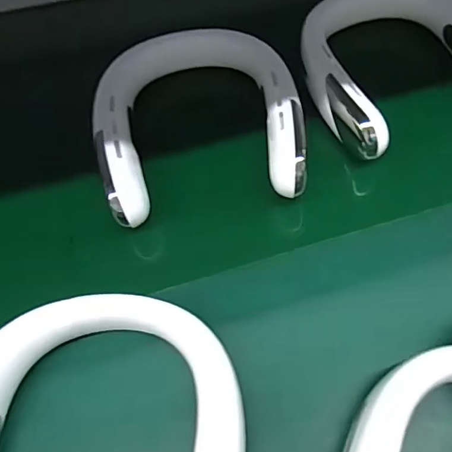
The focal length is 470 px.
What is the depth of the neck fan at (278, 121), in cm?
43.5
